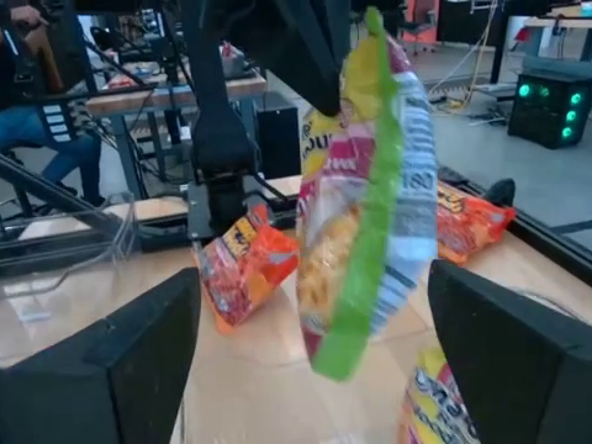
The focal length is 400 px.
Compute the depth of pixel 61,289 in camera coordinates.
493 mm

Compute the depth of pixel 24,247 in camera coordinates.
548 mm

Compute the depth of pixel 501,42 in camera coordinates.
3894 mm

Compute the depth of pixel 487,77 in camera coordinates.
4200 mm

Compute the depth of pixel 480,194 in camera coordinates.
592 mm

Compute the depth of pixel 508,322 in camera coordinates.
78 mm

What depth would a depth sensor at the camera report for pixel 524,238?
528 mm

